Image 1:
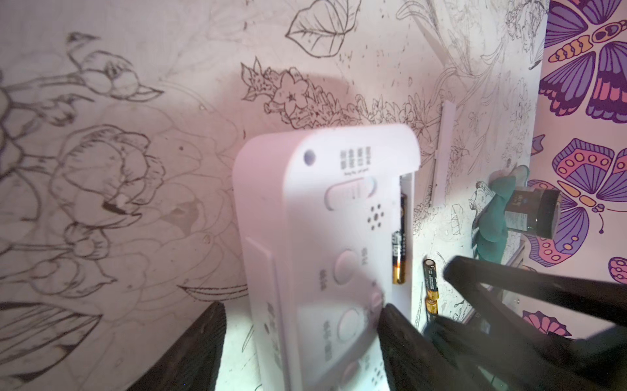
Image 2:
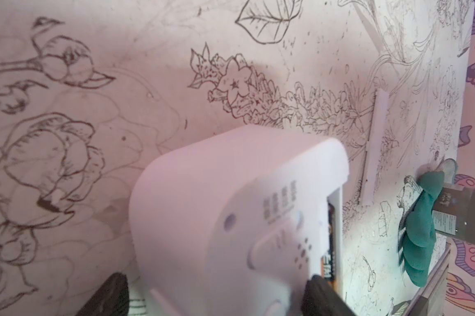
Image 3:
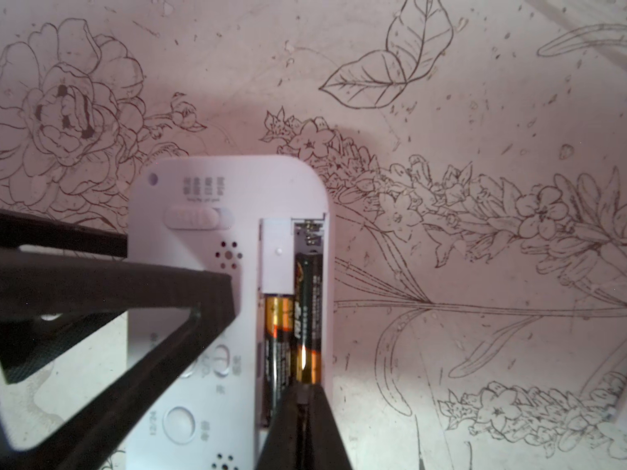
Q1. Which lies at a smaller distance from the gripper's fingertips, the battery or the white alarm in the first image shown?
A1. The white alarm.

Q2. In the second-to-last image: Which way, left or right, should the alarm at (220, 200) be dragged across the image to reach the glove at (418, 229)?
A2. Right.

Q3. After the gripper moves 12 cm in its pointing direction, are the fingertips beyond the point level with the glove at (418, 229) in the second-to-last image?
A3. No.

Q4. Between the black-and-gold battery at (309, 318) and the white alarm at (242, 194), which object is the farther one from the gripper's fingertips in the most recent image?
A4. The white alarm.

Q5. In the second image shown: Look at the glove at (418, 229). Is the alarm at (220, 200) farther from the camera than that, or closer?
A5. Closer.

